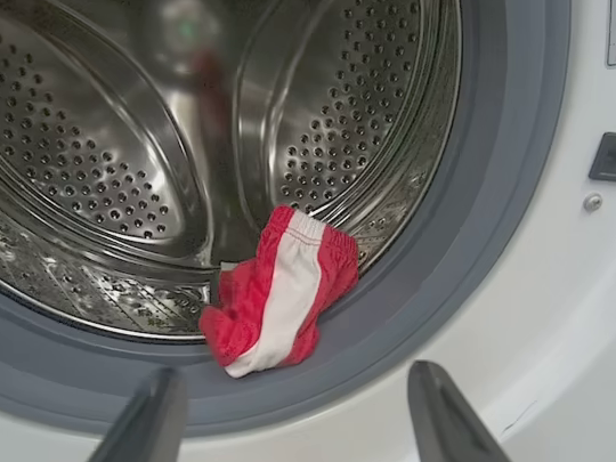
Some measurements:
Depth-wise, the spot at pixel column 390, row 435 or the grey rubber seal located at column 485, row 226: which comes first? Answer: The grey rubber seal located at column 485, row 226
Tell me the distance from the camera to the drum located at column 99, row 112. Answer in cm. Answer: 56.8 centimeters
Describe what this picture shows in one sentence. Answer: A red and white piece of fabric lies on the grey rim of a front-loading washing machine's opening, with the shiny metal drum behind it and two dark gripper fingers at the bottom of the view.
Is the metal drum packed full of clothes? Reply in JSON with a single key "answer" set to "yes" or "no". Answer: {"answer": "no"}
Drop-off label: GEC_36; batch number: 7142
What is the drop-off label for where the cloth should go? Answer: It is GEC_36.
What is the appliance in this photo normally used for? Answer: It is normally used for washing clothes.
